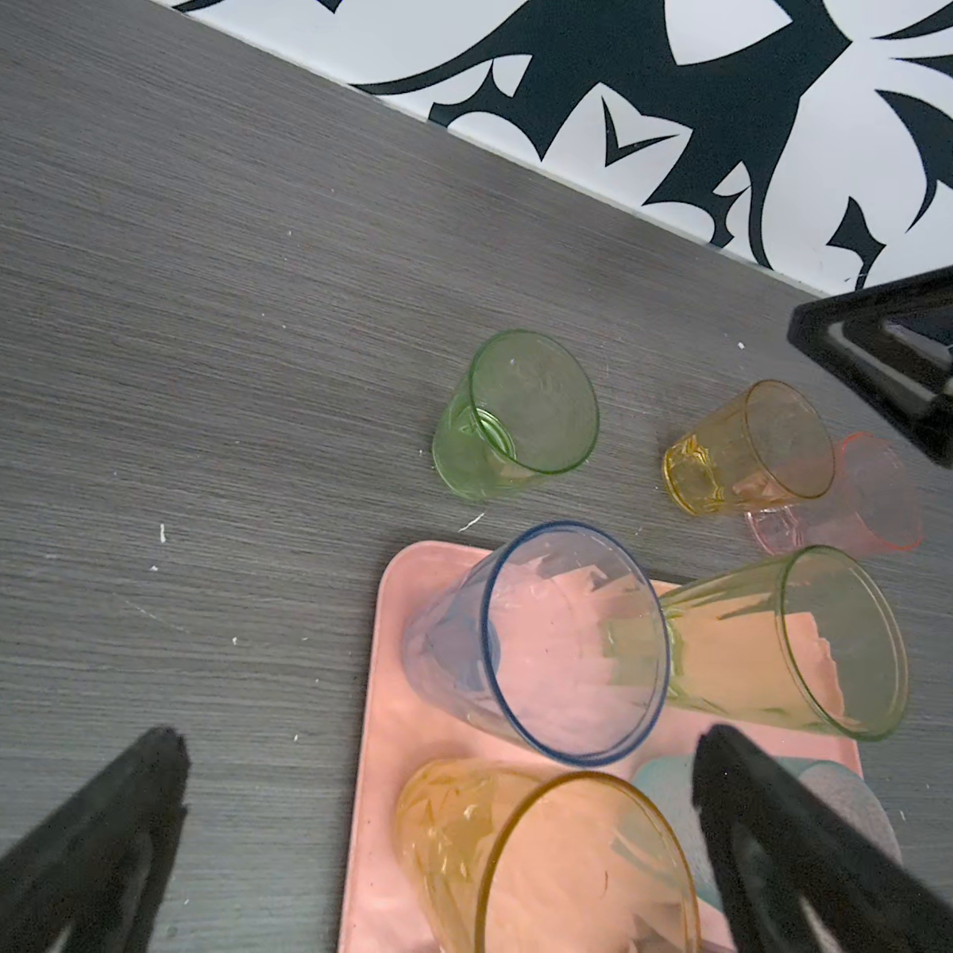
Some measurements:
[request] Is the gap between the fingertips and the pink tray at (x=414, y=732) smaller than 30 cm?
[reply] yes
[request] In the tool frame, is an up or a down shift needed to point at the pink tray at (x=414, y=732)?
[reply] down
